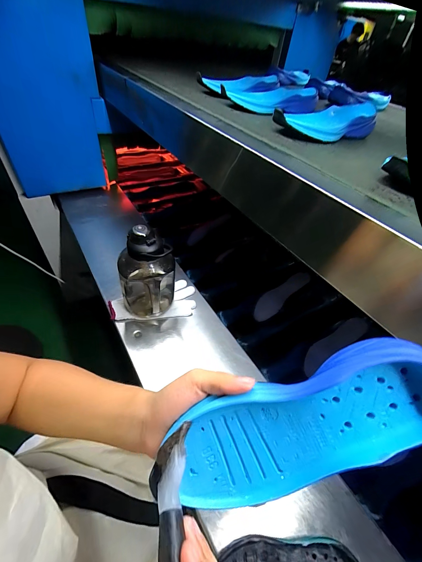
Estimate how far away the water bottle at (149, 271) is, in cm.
58.2
